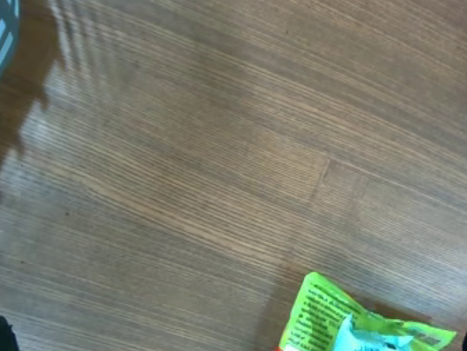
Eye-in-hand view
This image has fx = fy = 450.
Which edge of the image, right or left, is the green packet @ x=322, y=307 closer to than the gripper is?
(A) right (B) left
A
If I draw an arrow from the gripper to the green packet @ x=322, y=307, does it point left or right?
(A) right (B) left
A
